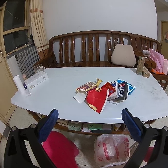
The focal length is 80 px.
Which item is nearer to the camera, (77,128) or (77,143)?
(77,128)

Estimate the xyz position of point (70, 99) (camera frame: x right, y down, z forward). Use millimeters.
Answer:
(-68, 74, 371)

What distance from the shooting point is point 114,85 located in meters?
0.34

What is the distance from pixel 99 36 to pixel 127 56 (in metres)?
0.62

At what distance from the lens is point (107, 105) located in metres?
0.31

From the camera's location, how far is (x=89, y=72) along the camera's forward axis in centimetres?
56.8

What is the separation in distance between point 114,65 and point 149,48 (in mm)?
693

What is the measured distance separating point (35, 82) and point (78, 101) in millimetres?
369

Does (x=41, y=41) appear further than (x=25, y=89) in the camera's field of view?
Yes

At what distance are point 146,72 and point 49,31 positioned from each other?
179.9cm

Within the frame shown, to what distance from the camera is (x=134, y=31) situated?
3.384ft

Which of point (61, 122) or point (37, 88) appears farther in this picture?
point (61, 122)

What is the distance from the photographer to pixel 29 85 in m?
0.46

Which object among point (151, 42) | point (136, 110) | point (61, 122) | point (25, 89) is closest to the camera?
point (136, 110)

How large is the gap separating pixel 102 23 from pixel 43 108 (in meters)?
1.53

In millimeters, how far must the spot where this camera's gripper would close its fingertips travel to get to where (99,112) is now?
181

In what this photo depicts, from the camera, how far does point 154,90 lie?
1.081ft

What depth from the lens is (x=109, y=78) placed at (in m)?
0.47

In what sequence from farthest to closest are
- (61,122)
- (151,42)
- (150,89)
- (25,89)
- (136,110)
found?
(151,42) → (61,122) → (25,89) → (150,89) → (136,110)

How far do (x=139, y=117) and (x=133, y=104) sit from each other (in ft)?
0.24

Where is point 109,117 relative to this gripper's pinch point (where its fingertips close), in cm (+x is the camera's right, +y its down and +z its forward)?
(8.6, 8.7, 14.0)

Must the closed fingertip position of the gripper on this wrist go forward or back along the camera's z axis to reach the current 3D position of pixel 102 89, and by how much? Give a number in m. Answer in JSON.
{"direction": "forward", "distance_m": 0.181}

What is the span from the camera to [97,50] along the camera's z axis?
1311mm

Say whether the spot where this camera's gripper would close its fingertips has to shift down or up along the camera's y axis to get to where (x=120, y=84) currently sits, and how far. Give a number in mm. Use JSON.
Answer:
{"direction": "up", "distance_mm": 40}

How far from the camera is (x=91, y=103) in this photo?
315 mm

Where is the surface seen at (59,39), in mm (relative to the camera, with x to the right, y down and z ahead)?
(-499, -897, 1359)

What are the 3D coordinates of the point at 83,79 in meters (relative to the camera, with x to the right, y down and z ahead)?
(-0.002, -0.028, 0.499)
